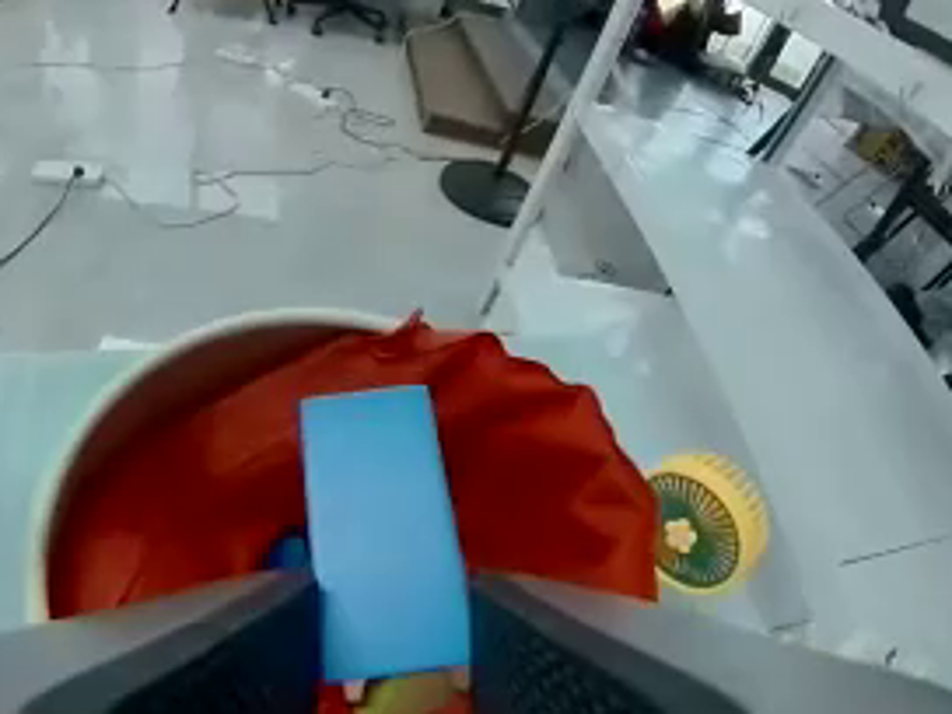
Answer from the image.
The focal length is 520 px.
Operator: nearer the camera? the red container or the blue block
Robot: blue block
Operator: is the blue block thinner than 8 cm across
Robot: yes
